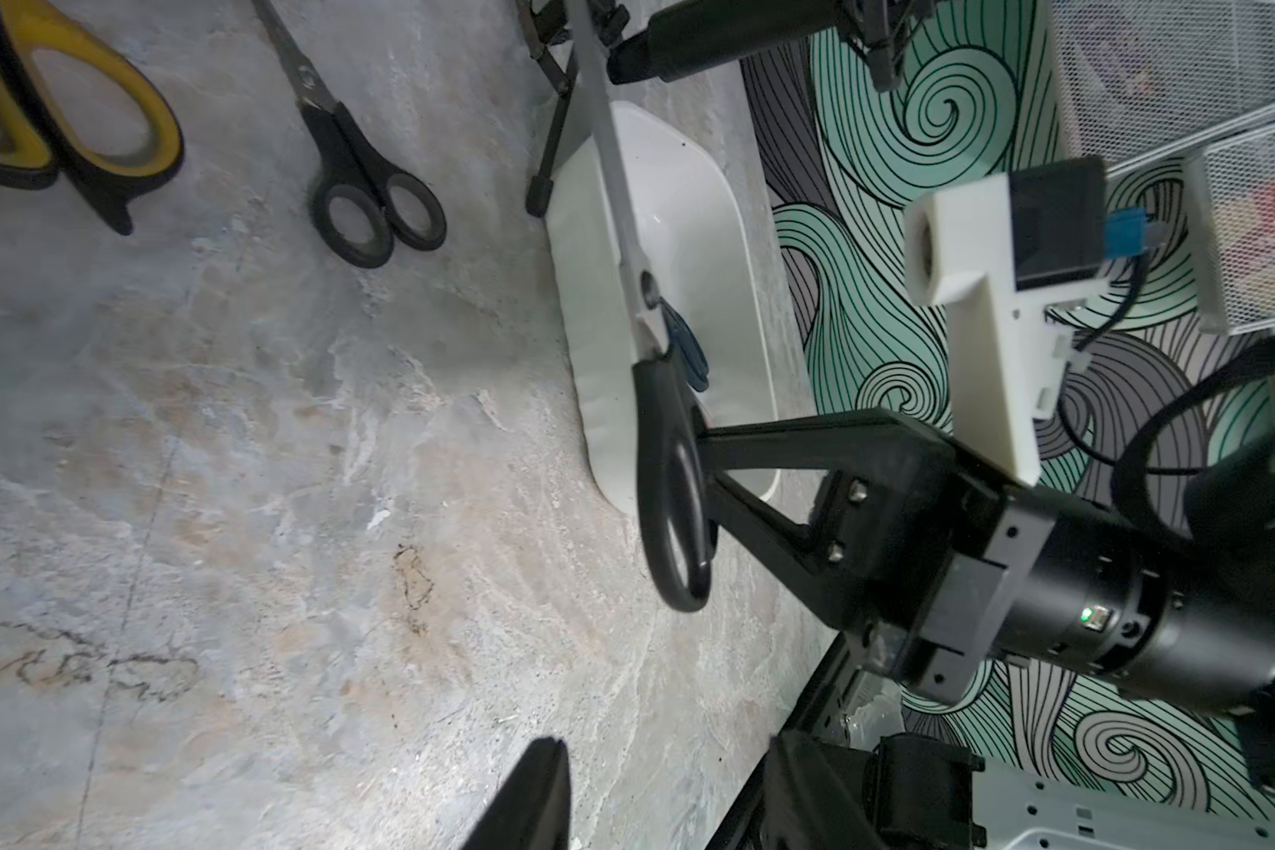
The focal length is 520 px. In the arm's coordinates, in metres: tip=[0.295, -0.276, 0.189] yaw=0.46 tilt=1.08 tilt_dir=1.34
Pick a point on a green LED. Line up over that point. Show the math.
Green LED: pixel (1088, 615)
Going straight down, the gripper lands at: (325, 692)
Gap right in the image ≈ 0.135 m
Gap up in the image ≈ 0.025 m
Image right, in the arm's axes = (cos(yaw), sin(yaw)) = (cos(0.46), sin(0.46)) = (0.896, 0.444)
Image up, in the arm's axes = (-sin(yaw), cos(yaw)) = (-0.444, 0.896)
Move = gap right × image right + gap up × image up = 0.135 × (0.896, 0.444) + 0.025 × (-0.444, 0.896) = (0.110, 0.082) m
Target = tip + move = (0.295, -0.276) + (0.110, 0.082) = (0.405, -0.194) m
Distance to move = √(0.110² + 0.082²) = 0.137 m
Already lined up (within 0.02 m)? 0.137 ≥ 0.02, so no
